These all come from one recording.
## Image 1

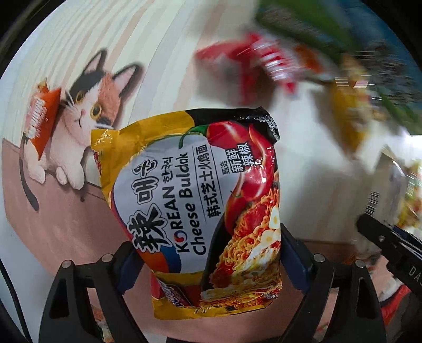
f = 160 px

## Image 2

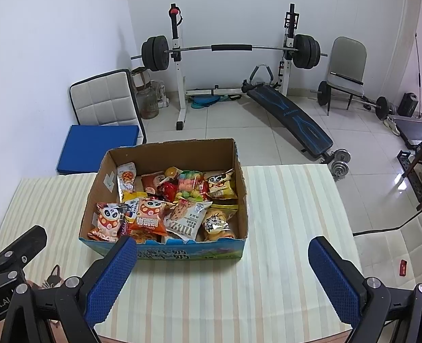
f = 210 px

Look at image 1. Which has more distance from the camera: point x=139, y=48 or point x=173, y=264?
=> point x=139, y=48
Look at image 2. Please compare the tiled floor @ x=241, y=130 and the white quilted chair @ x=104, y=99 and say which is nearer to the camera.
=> The white quilted chair is closer to the camera.
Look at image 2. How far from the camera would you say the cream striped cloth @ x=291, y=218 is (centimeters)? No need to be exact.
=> Estimated at 45 centimeters.
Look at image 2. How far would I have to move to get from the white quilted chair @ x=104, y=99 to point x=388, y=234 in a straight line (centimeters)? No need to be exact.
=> Roughly 153 centimeters in a straight line.
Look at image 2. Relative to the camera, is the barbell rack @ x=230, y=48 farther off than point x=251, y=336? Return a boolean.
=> true
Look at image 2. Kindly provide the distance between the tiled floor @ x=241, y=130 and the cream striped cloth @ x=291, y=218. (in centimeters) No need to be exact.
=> Roughly 138 centimeters.
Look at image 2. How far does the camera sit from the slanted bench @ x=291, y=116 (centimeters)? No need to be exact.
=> Around 157 centimeters.
